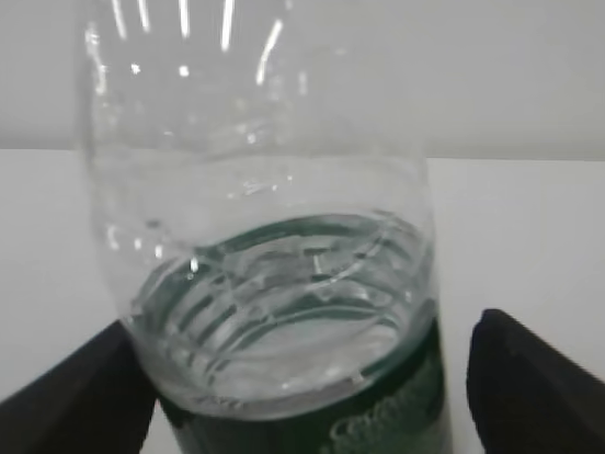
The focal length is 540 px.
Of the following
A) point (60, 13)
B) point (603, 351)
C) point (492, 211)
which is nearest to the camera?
point (603, 351)

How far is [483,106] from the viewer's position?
1.069 ft

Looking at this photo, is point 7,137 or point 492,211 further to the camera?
point 7,137

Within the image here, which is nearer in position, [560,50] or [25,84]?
[560,50]

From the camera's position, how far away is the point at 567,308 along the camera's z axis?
0.205m

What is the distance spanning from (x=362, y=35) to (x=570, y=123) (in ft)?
0.437

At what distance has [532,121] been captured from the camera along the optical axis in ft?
1.054

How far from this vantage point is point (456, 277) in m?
0.231

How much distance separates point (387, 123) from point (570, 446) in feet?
0.908

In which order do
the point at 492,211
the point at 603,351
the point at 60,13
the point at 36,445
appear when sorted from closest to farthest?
the point at 36,445, the point at 603,351, the point at 492,211, the point at 60,13

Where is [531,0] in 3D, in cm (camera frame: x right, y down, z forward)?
(12.1, -12.0, 28.3)

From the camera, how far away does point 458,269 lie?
23.6 centimetres

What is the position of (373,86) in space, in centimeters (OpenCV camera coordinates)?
(4.4, -8.7, 33.0)

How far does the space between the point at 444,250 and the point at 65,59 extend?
0.329m

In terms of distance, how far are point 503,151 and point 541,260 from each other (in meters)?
0.125

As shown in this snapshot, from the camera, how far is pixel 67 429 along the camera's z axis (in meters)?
0.078

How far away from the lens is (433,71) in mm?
323

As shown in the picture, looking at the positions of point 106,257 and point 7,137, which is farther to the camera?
point 7,137

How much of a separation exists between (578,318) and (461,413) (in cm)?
6.3

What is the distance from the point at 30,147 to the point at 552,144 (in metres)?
0.430

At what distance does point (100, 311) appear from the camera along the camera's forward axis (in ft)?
0.827

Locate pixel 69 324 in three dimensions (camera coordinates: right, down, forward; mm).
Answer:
(-105, 44, 248)

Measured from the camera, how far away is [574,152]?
0.324 metres
